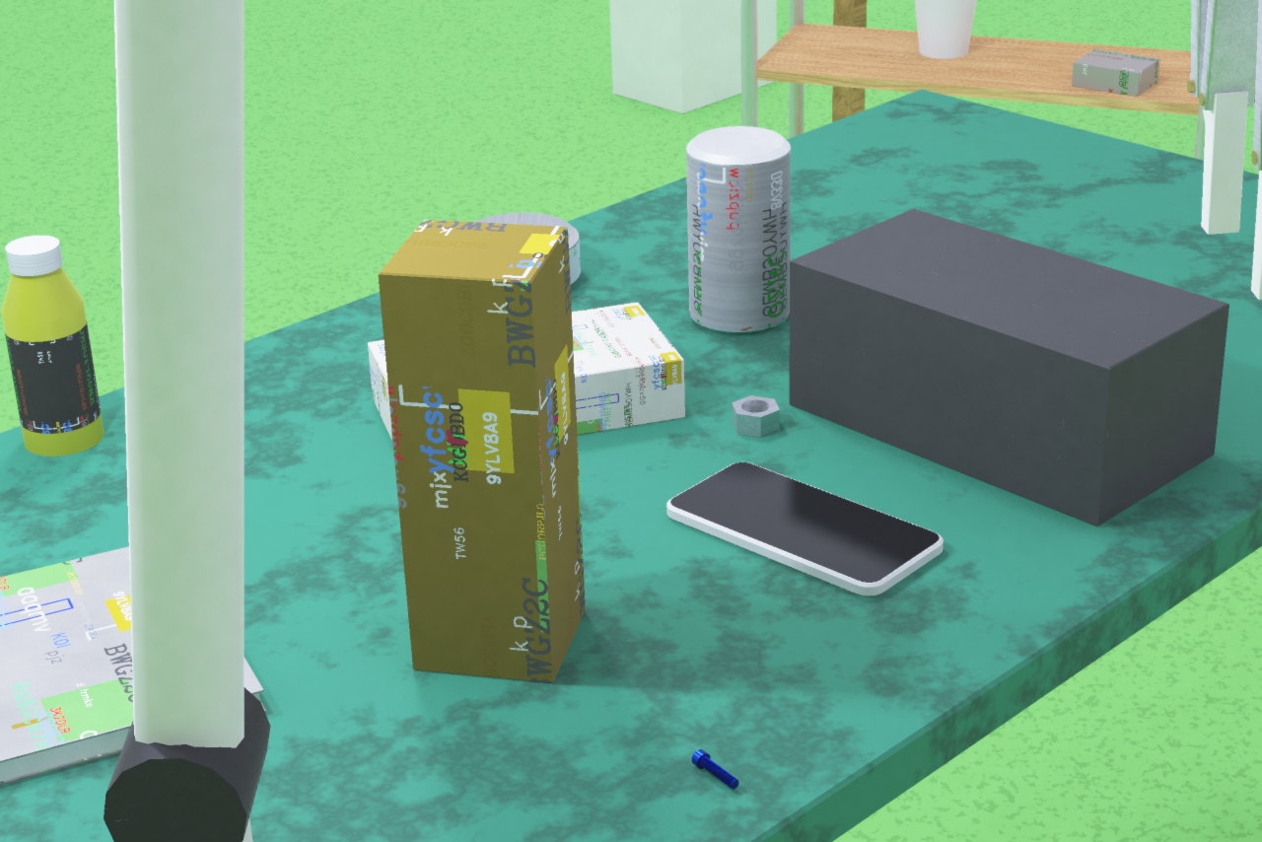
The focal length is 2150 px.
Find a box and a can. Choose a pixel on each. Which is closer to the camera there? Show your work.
Box: pixel (485, 446), depth ≈ 98.4 cm
Can: pixel (738, 230), depth ≈ 135.8 cm
Comparison: 98.4 < 135.8
Closer to the camera: box
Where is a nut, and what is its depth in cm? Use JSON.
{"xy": [755, 416], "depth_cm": 125.8}
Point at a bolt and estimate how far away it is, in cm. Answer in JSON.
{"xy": [706, 763], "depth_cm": 96.4}
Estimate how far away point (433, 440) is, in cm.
98.9
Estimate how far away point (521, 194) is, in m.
3.886
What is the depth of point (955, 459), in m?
1.215
